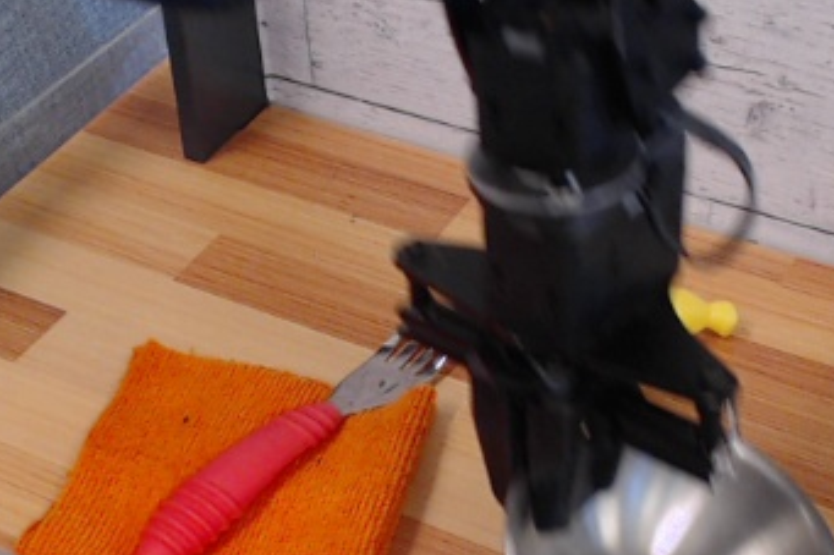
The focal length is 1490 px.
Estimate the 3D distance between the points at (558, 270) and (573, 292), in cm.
0.6
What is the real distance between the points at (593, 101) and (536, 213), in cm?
2.7
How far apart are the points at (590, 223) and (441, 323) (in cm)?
7.3
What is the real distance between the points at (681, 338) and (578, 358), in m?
0.025
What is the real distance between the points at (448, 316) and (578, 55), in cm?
10.9
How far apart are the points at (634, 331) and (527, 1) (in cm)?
8.3
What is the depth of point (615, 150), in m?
0.330
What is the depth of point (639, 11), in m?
0.299
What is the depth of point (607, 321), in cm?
35.6
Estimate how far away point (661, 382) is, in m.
0.343
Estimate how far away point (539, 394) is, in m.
0.381
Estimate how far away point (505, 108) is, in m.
0.320
